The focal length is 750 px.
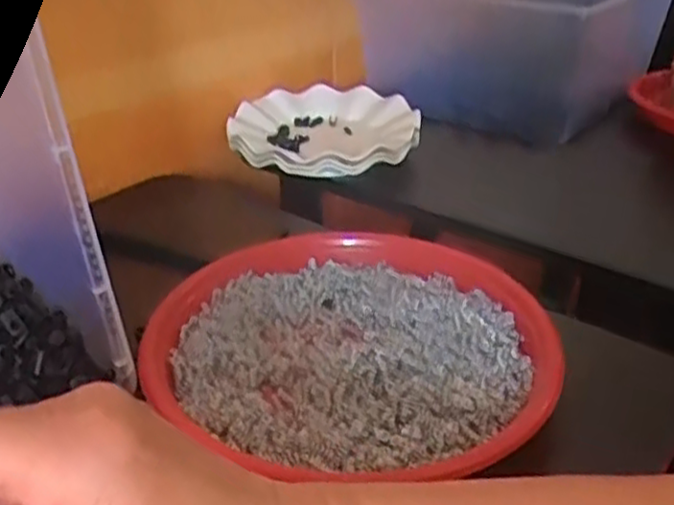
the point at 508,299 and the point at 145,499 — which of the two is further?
the point at 508,299

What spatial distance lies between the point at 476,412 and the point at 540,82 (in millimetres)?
420

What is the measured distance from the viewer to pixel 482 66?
0.772 m

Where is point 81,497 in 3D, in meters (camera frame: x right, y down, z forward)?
(-0.070, 0.067, 0.204)

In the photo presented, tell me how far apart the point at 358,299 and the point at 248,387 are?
0.353 ft

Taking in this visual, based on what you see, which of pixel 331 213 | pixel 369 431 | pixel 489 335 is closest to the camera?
pixel 369 431

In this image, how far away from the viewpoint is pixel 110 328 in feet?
1.323

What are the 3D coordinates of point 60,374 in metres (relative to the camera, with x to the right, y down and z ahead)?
(-0.151, 0.066, 0.407)

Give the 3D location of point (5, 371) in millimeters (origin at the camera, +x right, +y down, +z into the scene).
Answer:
(-178, 64, 400)

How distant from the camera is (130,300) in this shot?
527mm

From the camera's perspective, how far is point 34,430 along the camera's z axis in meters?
0.208

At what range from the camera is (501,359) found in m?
0.435

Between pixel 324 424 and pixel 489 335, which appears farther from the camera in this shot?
pixel 489 335

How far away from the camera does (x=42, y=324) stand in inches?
16.38

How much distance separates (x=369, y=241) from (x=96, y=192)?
11.39 inches

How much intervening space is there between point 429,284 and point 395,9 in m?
0.420

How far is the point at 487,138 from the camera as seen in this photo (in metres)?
0.808

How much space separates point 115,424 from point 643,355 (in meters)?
0.370

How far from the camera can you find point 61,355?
1.354 ft

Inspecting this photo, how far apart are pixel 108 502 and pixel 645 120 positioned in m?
0.718

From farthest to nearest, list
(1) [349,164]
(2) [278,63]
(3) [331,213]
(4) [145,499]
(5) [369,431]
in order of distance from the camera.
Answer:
(2) [278,63]
(3) [331,213]
(1) [349,164]
(5) [369,431]
(4) [145,499]

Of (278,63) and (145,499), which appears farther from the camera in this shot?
(278,63)

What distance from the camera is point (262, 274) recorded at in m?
0.518
